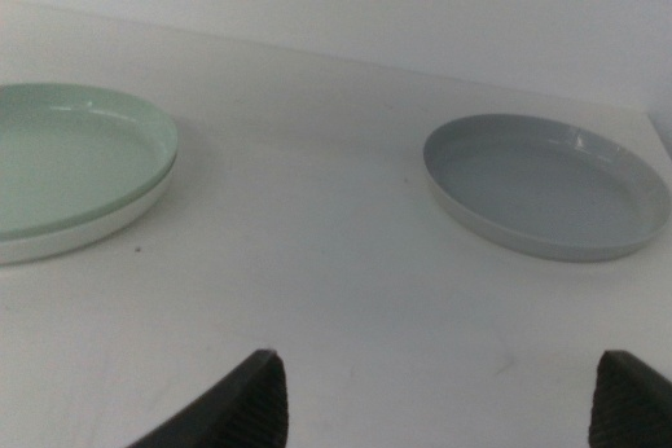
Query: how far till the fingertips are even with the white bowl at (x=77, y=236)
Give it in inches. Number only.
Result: 8.0
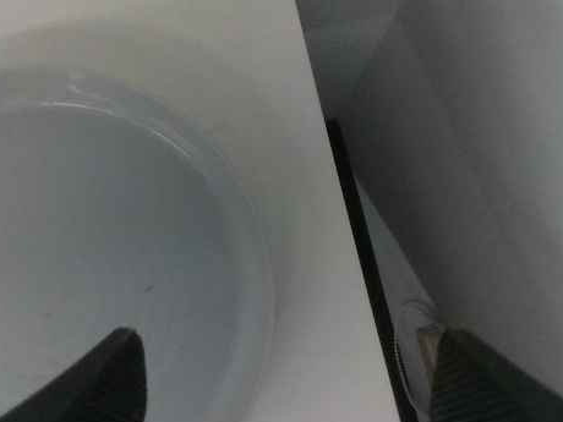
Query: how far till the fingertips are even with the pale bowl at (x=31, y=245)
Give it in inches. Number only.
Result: 4.2
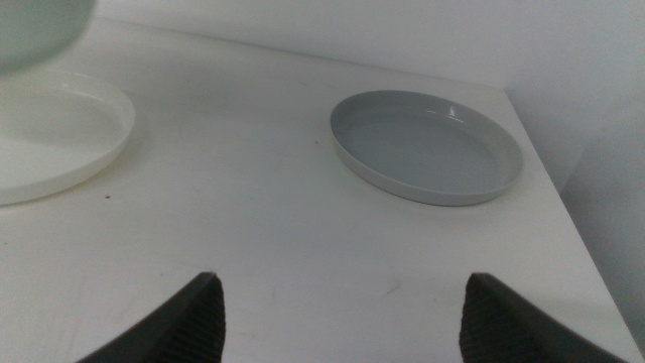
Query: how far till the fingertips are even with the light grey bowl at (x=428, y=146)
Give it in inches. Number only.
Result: 13.3
